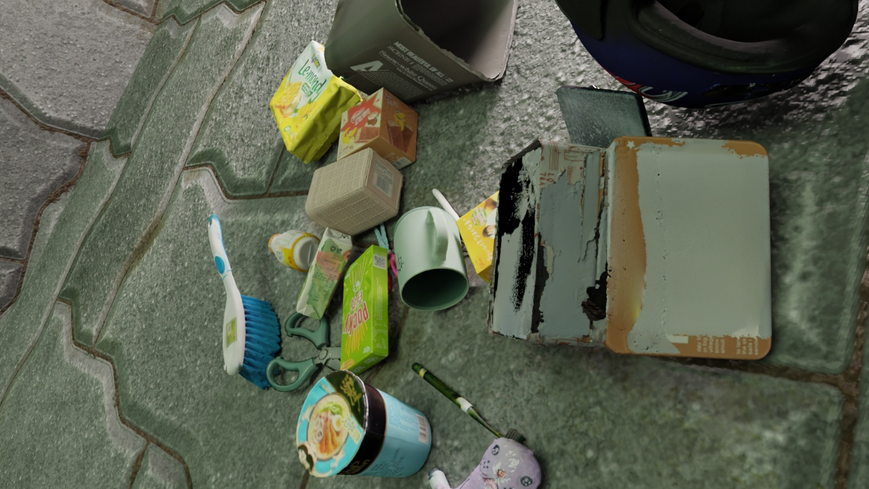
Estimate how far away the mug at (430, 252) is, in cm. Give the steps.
Edge pixels: (421, 206), (438, 310)
Physical size across the view: about 12.5 cm
Size in pixels = sqrt((438 - 421)^2 + (310 - 206)^2) = 105 px
Focal length: about 620 px
Depth = focal length * physical size / size in pixels = 620 * 12.5 / 105 = 73.8 cm
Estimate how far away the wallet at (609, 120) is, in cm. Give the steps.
Edge pixels: (562, 116), (647, 116)
Physical size across the view: about 8.4 cm
Size in pixels = 647 - 562 = 85 px
Depth = focal length * physical size / size in pixels = 620 * 8.4 / 85 = 61.3 cm
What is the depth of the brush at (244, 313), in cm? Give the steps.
Edge pixels: (216, 214), (236, 374)
Physical size across the view: about 26.1 cm
Size in pixels = sqrt((236 - 216)^2 + (374 - 214)^2) = 161 px
Depth = focal length * physical size / size in pixels = 620 * 26.1 / 161 = 100.5 cm
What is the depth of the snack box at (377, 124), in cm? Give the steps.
Edge pixels: (384, 88), (385, 159)
Physical size across the view: about 10.6 cm
Size in pixels = sqrt((385 - 384)^2 + (159 - 88)^2) = 71 px
Depth = focal length * physical size / size in pixels = 620 * 10.6 / 71 = 92.6 cm
